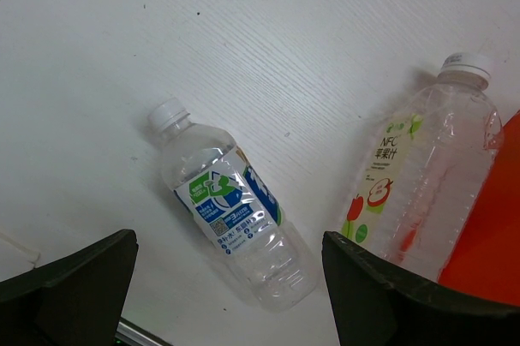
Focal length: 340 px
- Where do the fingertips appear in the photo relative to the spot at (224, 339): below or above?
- The fingertips appear above the spot at (224, 339) in the photo.
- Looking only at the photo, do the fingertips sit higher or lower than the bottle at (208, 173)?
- In the photo, the fingertips appear lower than the bottle at (208, 173).
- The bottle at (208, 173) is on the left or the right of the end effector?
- The lateral correction needed for the bottle at (208, 173) is to the left.
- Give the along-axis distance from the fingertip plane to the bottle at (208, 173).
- Moving straight along its axis, the tool tip reaches the level of the bottle at (208, 173) after 9.1 cm.
